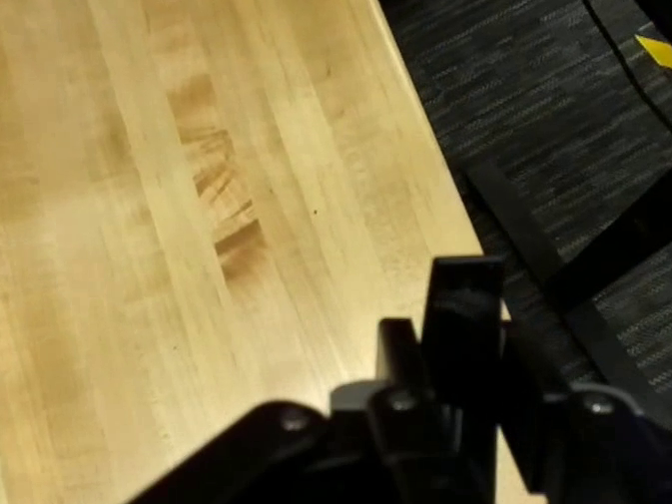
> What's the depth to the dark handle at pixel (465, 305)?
The estimated depth of the dark handle at pixel (465, 305) from the camera is 15.7 cm.
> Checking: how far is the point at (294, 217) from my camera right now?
The estimated depth of the point at (294, 217) from the camera is 38.9 cm.
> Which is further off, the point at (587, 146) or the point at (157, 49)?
Of the point at (587, 146) and the point at (157, 49), the one sitting further away is the point at (587, 146).
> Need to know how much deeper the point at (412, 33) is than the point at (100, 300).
From the viewpoint, the point at (412, 33) is farther than the point at (100, 300) by approximately 131.6 cm.
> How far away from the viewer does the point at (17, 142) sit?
Along the camera's viewing axis, the point at (17, 142) is 40.8 cm out.
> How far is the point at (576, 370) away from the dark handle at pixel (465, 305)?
The estimated distance from the dark handle at pixel (465, 305) to the point at (576, 370) is 127.4 cm.
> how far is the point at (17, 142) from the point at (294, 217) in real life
The Euclidean distance from the point at (294, 217) to the point at (17, 142) measures 16.1 cm.
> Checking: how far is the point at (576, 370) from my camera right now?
The estimated depth of the point at (576, 370) from the camera is 134.4 cm.
